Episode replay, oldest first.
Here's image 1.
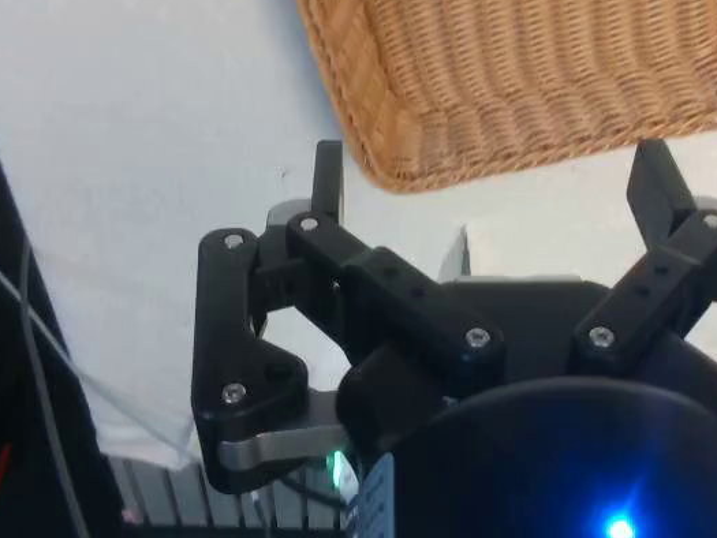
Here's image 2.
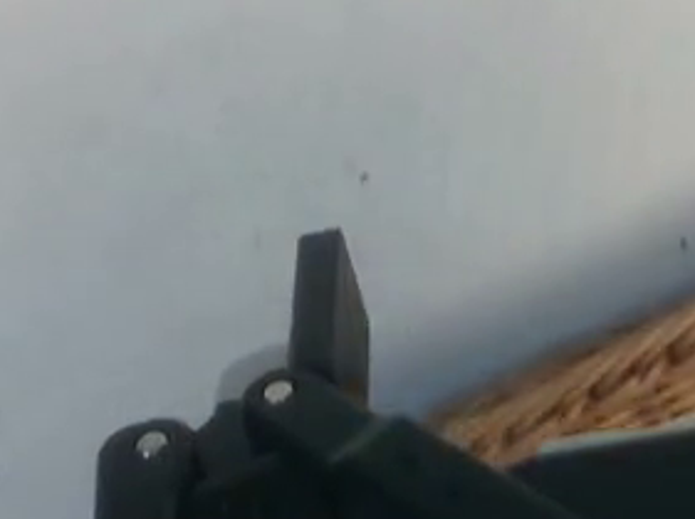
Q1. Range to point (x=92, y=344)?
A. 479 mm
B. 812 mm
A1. A

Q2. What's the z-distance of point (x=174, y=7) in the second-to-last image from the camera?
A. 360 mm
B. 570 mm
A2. B

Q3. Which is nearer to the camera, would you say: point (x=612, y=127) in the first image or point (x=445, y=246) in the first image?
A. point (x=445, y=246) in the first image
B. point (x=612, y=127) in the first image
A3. B

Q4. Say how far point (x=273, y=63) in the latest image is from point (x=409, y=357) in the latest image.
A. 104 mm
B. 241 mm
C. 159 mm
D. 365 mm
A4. A

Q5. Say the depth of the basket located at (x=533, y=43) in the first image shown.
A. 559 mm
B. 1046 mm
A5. A

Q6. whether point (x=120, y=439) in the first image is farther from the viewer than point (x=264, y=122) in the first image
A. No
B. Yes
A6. B

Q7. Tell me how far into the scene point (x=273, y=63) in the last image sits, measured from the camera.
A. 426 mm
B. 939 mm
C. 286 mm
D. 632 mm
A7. A

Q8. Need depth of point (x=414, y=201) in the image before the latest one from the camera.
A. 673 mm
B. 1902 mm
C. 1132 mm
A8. A

